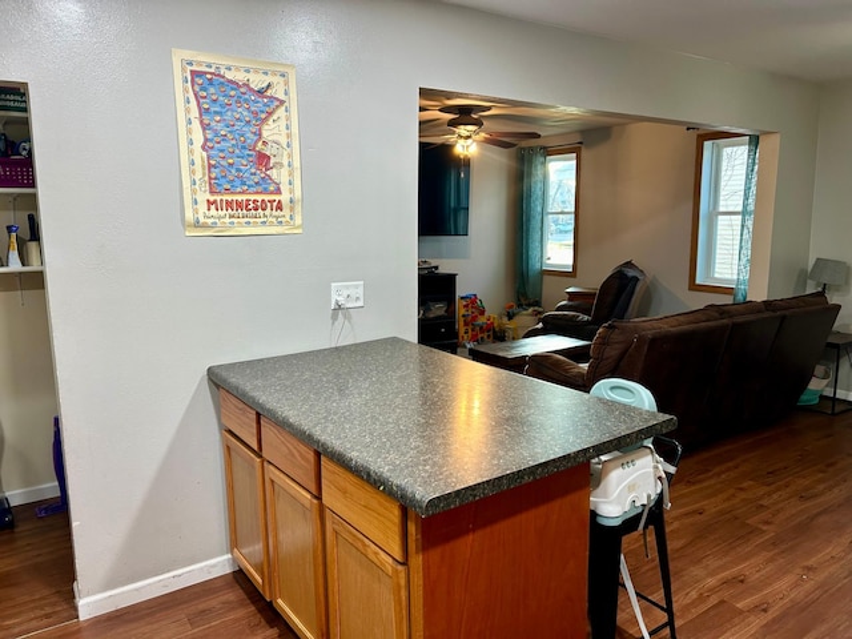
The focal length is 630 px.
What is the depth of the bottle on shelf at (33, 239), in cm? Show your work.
Edge pixels: (31, 212), (34, 266)
Physical size: about 24.8 cm
Apparent size = sqrt((34 - 31)^2 + (266 - 212)^2) = 54 px
Depth = focal length * physical size / apparent size = 630 * 24.8 / 54 = 289.3 cm
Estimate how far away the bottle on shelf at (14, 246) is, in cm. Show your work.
Edge pixels: (14, 224), (14, 268)
Physical size: about 19.3 cm
Apparent size = 268 - 224 = 44 px
Depth = focal length * physical size / apparent size = 630 * 19.3 / 44 = 276.3 cm
